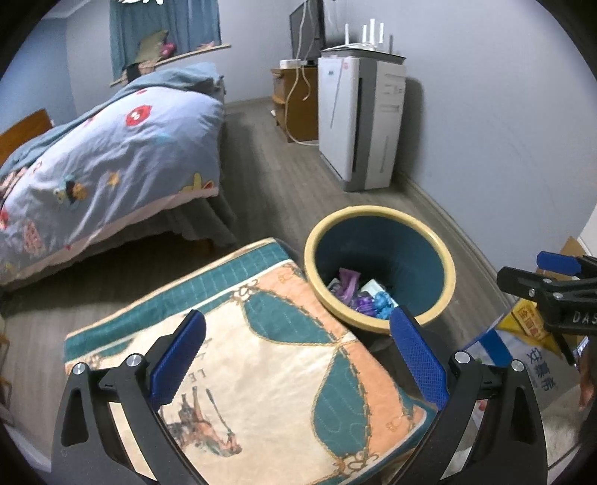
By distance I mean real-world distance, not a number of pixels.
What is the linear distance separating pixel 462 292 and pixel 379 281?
1.087 ft

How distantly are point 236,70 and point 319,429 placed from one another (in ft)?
10.486

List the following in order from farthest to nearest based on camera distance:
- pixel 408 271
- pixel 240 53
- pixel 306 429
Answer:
pixel 240 53 > pixel 408 271 > pixel 306 429

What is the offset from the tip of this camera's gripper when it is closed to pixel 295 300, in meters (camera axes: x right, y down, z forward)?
(-0.004, 0.045, 0.207)

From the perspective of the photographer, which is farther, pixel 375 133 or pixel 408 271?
pixel 375 133

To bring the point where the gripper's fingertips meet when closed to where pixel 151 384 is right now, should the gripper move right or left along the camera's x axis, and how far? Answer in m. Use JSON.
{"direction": "left", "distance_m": 0.050}

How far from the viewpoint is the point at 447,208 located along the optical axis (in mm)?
727

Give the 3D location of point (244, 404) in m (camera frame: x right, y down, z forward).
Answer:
(-0.068, 0.199, 0.234)

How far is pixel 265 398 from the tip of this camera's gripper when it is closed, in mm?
195

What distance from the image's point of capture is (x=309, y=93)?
1.141m

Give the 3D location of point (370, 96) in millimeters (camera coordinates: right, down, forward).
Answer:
(256, -539, 665)

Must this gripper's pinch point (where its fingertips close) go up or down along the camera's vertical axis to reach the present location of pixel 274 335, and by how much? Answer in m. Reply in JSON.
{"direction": "down", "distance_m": 0.089}

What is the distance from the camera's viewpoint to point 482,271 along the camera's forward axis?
0.585 meters

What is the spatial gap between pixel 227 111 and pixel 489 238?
2.818 m

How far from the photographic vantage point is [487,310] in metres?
0.525

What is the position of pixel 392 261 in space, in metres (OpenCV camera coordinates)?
(0.214, 0.034, 0.494)

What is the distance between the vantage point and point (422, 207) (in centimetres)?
84.7

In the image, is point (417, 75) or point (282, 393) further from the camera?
point (417, 75)

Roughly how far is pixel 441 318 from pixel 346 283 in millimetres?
326

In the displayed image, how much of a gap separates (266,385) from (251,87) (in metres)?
3.118

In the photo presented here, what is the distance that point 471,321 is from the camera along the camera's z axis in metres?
0.513

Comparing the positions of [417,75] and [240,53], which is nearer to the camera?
[417,75]

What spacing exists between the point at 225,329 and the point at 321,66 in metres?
1.073

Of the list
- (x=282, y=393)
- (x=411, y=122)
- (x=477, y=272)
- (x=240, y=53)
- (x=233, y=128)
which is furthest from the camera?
(x=240, y=53)

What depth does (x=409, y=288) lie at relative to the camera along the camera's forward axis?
46.5 centimetres

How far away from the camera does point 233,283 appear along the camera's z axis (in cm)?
36.3

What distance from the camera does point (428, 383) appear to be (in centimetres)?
6.5
